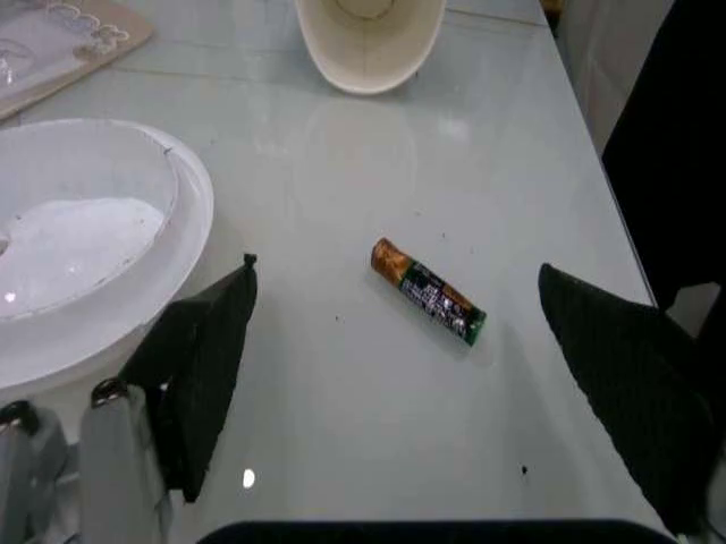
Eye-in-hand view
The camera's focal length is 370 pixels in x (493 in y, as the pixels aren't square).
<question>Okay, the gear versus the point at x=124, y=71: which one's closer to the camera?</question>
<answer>no gear visible</answer>
